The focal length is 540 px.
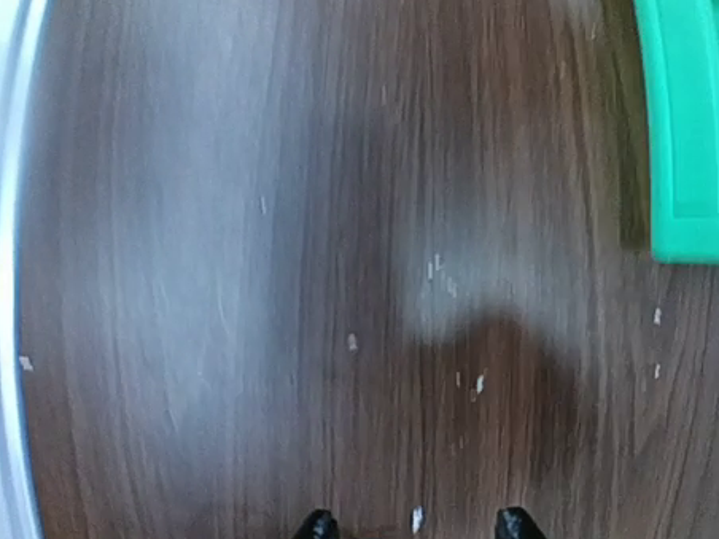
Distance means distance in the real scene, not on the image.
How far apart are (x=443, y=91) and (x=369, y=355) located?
10.2cm

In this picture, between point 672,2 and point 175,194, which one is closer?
point 672,2

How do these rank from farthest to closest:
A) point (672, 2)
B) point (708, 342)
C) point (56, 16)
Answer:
point (56, 16), point (708, 342), point (672, 2)

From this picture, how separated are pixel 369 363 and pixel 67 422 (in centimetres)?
14.0

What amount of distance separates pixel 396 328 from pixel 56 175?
0.525 feet

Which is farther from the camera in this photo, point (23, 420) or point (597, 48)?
point (23, 420)

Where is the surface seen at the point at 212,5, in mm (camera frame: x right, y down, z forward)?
(-63, -109, 201)

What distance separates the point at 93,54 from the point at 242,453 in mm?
182

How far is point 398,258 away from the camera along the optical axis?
0.646 ft

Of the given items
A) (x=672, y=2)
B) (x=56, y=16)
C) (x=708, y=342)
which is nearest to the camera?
(x=672, y=2)

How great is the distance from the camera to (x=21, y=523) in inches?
8.58

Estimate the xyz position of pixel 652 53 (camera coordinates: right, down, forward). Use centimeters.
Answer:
(10.0, -7.5, 15.6)

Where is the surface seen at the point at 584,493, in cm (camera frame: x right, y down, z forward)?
(8.9, 9.2, 19.2)

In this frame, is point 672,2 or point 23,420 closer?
point 672,2

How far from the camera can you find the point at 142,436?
0.685 feet

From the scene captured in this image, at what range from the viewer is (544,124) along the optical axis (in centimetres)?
19.0

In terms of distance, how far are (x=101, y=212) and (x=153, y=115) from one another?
4.6cm

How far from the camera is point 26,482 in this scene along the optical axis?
0.216m

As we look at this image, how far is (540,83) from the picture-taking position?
0.623ft

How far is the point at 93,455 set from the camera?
0.695ft

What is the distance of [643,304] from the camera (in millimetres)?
188

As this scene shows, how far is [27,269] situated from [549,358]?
0.224 m

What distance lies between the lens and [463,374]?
0.196 meters
